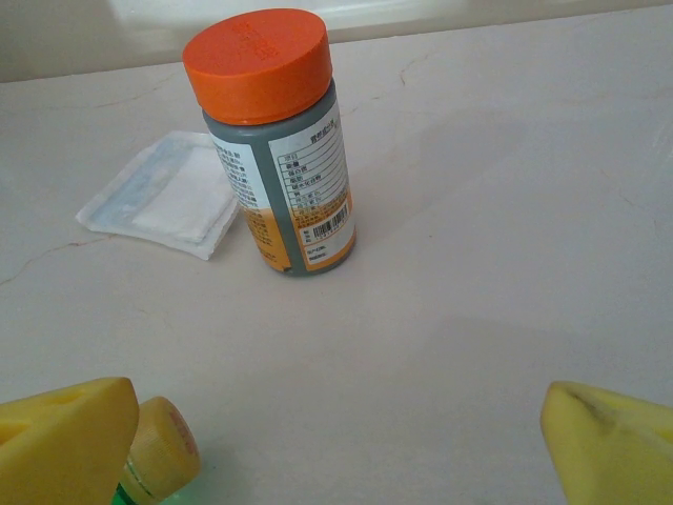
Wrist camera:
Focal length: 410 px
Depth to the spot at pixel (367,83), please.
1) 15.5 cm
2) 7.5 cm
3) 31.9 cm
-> 3
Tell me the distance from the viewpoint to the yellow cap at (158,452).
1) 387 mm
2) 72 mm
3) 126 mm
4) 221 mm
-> 3
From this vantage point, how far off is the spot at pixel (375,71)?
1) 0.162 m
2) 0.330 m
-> 2
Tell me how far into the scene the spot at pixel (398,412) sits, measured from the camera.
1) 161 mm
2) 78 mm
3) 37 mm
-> 1
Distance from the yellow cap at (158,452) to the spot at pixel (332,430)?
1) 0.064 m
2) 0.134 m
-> 1
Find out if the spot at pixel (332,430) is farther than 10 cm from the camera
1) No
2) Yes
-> 2
